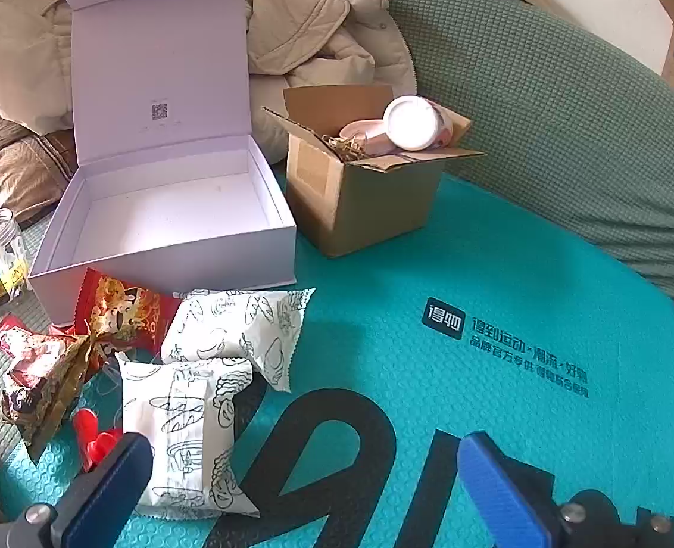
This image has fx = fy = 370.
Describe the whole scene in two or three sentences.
An open, empty lavender box and a small open cardboard box holding a pink and white item sit on a teal surface with black lettering and Chinese text. White packets with black line drawings and some red and gold wrapped packets lie in front of the lavender box. Beige padded fabric and a grey-green textured covering are behind them, and two dark blue gripper fingers show at the bottom edge.

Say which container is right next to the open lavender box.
A small open cardboard box is next to the lavender box.

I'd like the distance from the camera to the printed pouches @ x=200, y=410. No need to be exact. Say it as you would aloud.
seventeen centimetres

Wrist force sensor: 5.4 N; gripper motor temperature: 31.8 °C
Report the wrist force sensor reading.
5.4 N

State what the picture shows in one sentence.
The picture shows a robot gripper's view of an open lavender box, a small cardboard box and several snack-like packets on a teal printed sheet.

